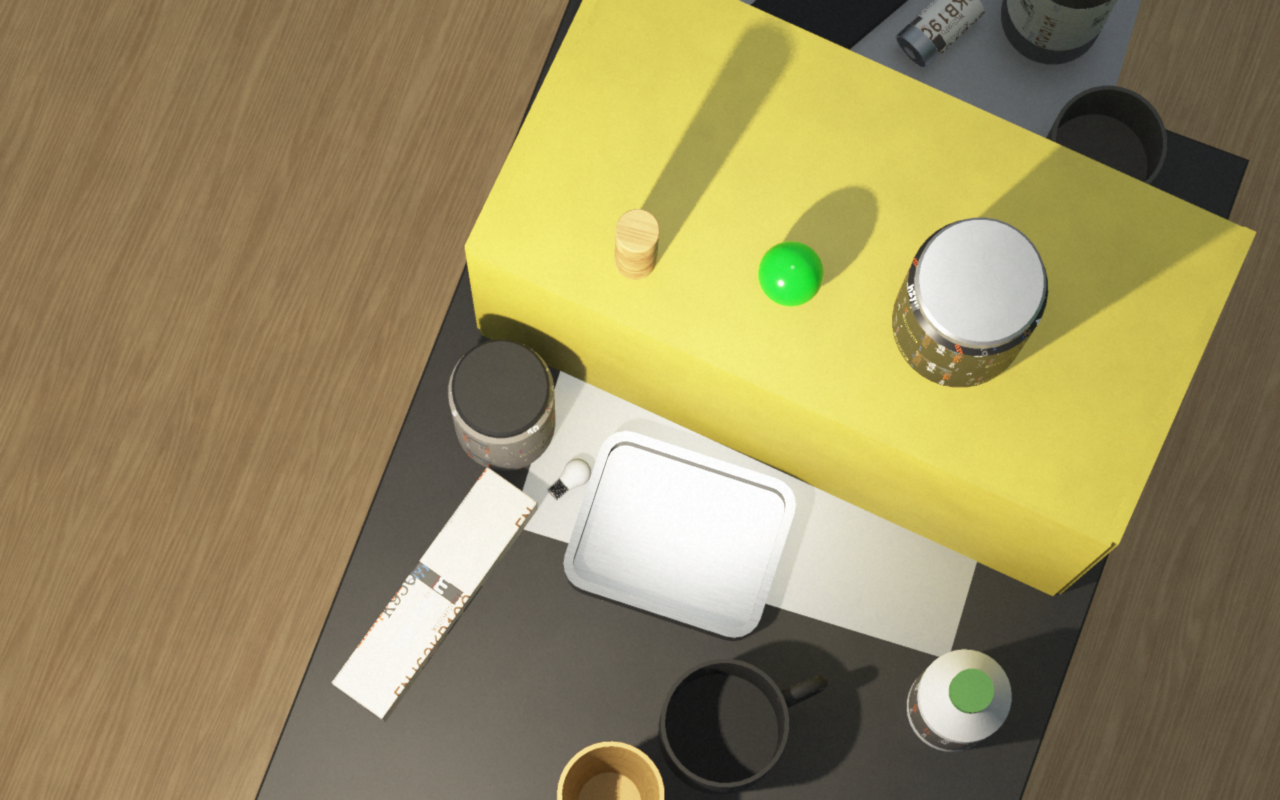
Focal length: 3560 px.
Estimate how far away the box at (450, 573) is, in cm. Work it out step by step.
Actual size ≈ 18.9 cm
Edges: (358, 702), (513, 486)
Size in pixels = √((513 − 358)² + (702 − 486)²) = 266 px
Distance = focal length × actual size / size in pixels = 3560 × 18.9 / 266 = 252.9 cm
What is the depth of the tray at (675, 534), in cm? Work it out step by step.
Actual size ≈ 14.7 cm
Edges: (582, 504), (776, 567)
Size in pixels = √((776 − 582)² + (567 − 504)²) = 204 px
Distance = focal length × actual size / size in pixels = 3560 × 14.7 / 204 = 256.5 cm
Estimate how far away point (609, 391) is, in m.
2.60
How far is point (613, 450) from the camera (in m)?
2.59
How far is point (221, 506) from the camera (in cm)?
338.4
